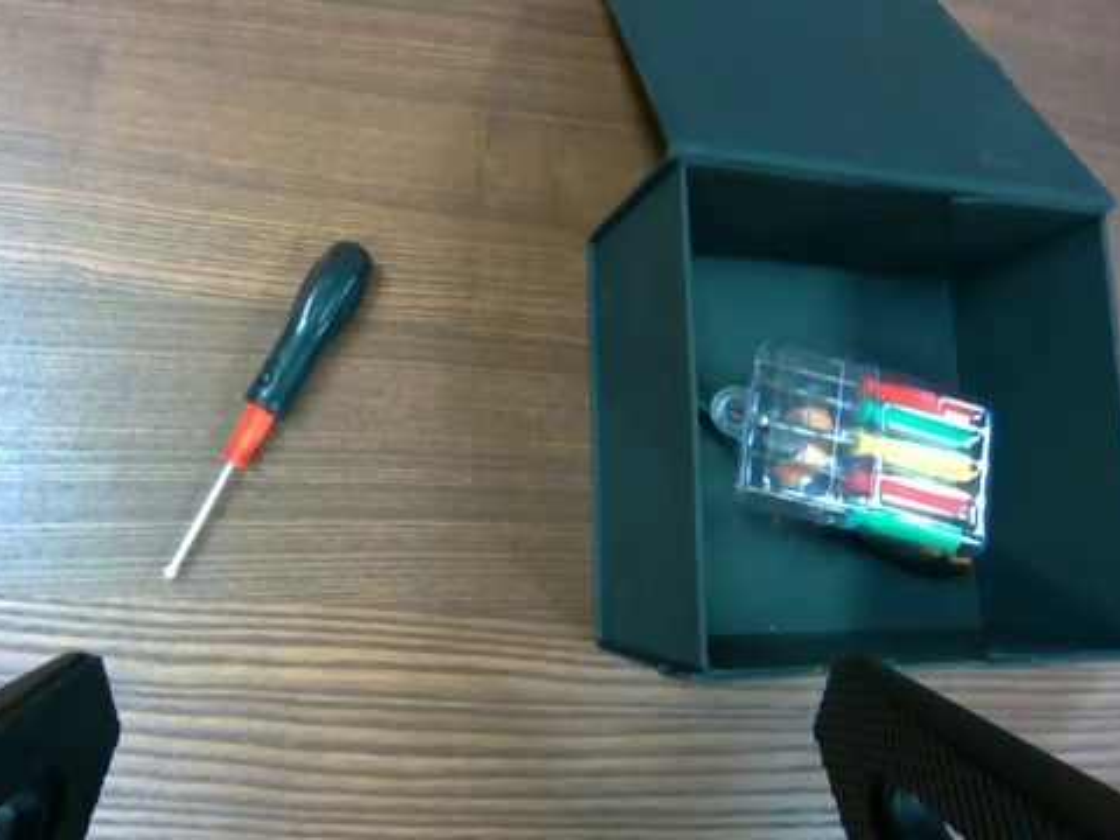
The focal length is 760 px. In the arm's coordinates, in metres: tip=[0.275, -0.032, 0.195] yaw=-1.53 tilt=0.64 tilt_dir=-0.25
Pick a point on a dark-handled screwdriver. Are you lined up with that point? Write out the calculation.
Dark-handled screwdriver: pixel (334, 288)
Going straight down, the gripper lands at: (357, 588)
Offset right in the image ≈ -0.013 m
Offset up in the image ≈ 0.116 m
Image right, in the arm's axes = (cos(yaw), sin(yaw)) = (cos(-1.53), sin(-1.53)) = (0.041, -0.999)
Image up, in the arm's axes = (-sin(yaw), cos(yaw)) = (0.999, 0.041)
Move = offset right · image right + offset up · image up = -0.013 · (0.041, -0.999) + 0.116 · (0.999, 0.041) = (0.115, 0.018) m
New position = tip + move = (0.275, -0.032) + (0.115, 0.018) = (0.390, -0.014) m
Length of the move = √(0.115² + 0.018²) = 0.116 m
Lined up (within 0.02 m)? 0.116 ≥ 0.02, so no
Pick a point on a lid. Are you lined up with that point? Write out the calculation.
Lid: pixel (836, 85)
Going straight down, the gripper lands at: (357, 588)
Offset right in the image ≈ 0.188 m
Offset up in the image ≈ 0.208 m
Image right, in the arm's axes = (cos(yaw), sin(yaw)) = (cos(-1.53), sin(-1.53)) = (0.041, -0.999)
Image up, in the arm's axes = (-sin(yaw), cos(yaw)) = (0.999, 0.041)
Move = offset right · image right + offset up · image up = 0.188 · (0.041, -0.999) + 0.208 · (0.999, 0.041) = (0.215, -0.179) m
New position = tip + move = (0.275, -0.032) + (0.215, -0.179) = (0.490, -0.211) m
Length of the move = √(0.215² + (-0.179)²) = 0.280 m
Lined up (within 0.02 m)? 0.280 ≥ 0.02, so no
